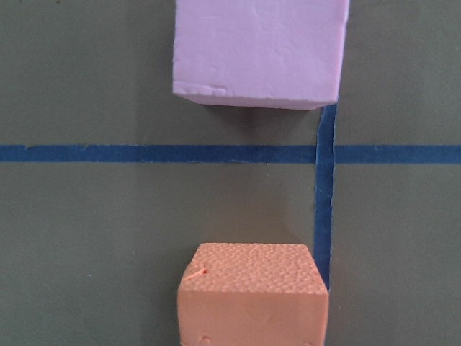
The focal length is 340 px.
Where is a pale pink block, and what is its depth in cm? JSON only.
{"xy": [255, 53], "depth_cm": 11.8}
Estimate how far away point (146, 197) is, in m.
0.187
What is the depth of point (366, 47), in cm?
17.0
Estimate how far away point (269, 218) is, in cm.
18.5
